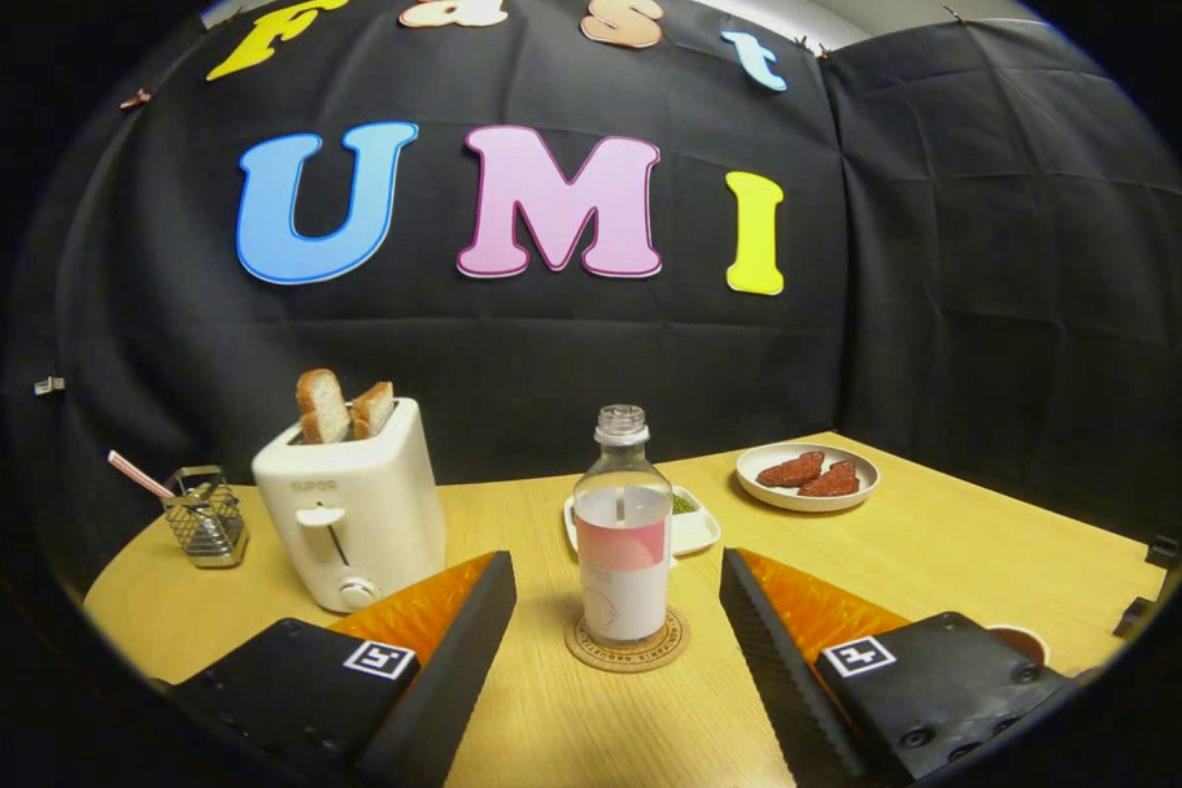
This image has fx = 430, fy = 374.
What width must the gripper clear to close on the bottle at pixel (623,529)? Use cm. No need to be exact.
Around 5 centimeters
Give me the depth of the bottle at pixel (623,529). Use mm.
Around 208 millimeters
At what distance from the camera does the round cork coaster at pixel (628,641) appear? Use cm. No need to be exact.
Around 24 centimeters
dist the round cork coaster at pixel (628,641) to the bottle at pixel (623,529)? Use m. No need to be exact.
Around 0.12 meters
